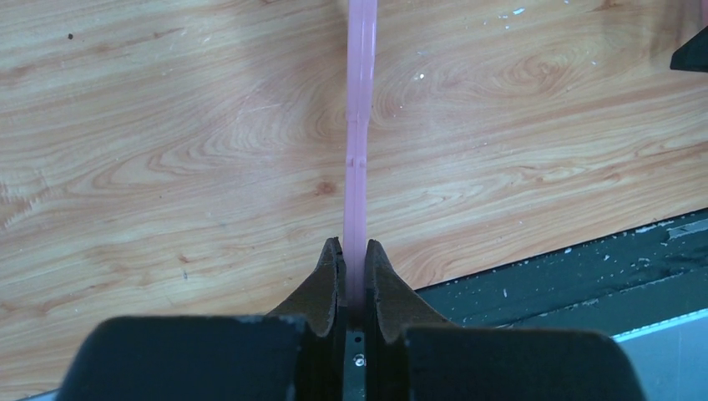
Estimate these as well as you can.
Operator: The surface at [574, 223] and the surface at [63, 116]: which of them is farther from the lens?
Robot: the surface at [574, 223]
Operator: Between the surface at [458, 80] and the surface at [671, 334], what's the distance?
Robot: 37.2 cm
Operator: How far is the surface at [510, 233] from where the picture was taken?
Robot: 32.8 cm
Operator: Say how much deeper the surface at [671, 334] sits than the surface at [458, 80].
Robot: 11.1 cm
